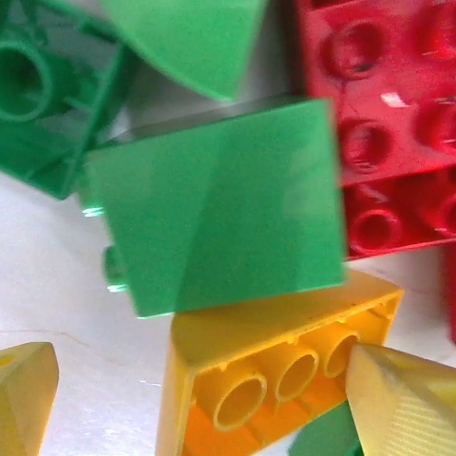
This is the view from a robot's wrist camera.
Query: How far sideways, vertically and forward or back is the green brick at (x=218, y=204) from the tool tip (cm)? Tell me briefly.
Result: I'd say 0.2 centimeters to the right, 4.8 centimeters up and 1.3 centimeters back.
Query: Depth of the upturned yellow brick at (x=275, y=370) from the viewer (cm)? Tell me briefly.
Result: About 7.5 centimeters from the camera.
Query: hmm, the upturned yellow brick at (x=275, y=370)... left of my hand or right? Tell me briefly.
Result: Easy: right.
